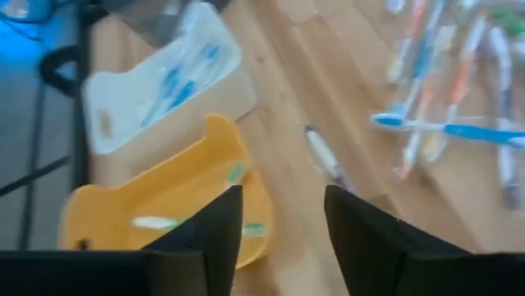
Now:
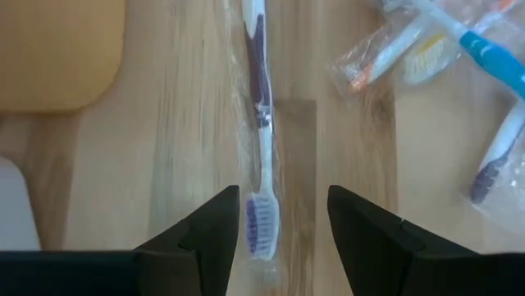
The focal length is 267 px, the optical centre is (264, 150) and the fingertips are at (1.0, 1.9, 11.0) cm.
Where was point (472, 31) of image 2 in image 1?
[447, 124]
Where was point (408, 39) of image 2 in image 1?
[416, 142]
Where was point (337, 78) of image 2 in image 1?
[391, 177]
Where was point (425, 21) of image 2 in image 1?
[419, 129]
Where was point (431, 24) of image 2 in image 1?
[423, 130]
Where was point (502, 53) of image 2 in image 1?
[474, 128]
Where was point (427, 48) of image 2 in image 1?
[429, 141]
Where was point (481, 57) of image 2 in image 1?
[461, 134]
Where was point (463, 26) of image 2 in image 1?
[442, 125]
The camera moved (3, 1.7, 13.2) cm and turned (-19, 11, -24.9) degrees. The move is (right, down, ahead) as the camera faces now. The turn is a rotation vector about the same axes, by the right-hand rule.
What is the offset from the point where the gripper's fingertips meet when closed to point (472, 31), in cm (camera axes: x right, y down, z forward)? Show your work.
In image 1: (447, 124)
Lens distortion: small
With the camera's turn undone = (447, 124) rotated by (19, -11, 24.9) degrees = (399, 106)
Disparity in y = 106 - 31 = 75 px
Pixels from centre = 106 - 150 = -44 px
Depth = (focal length × move down - pixels from centre × move ahead) / disparity = (267 × 1.7 - (-44) × 13.2) / 75 = (453.9 - (-580.8)) / 75 = 1034.7 / 75 = 13.8 cm
Right of the camera ≈ 10.9 cm
Down from the camera ≈ -6.3 cm
Offset = (right, down, depth) - fingertips = (10.9, -6.3, 13.8) - (1.0, 1.9, 11.0) = (9.9, -8.2, 2.8) cm
Is that point where the fingertips would close? no
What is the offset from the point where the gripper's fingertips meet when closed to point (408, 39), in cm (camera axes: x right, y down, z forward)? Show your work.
In image 1: (416, 142)
Lens distortion: small
With the camera's turn undone = (416, 142) rotated by (19, -11, 24.9) degrees = (367, 109)
Disparity in y = 109 - 39 = 70 px
Pixels from centre = 109 - 150 = -41 px
Depth = (focal length × move down - pixels from centre × move ahead) / disparity = (267 × 1.7 - (-41) × 13.2) / 70 = (453.9 - (-541.2)) / 70 = 995.1 / 70 = 14.2 cm
Right of the camera ≈ 7.8 cm
Down from the camera ≈ -6.0 cm
Offset = (right, down, depth) - fingertips = (7.8, -6.0, 14.2) - (1.0, 1.9, 11.0) = (6.8, -7.9, 3.2) cm
Is that point where the fingertips would close? no
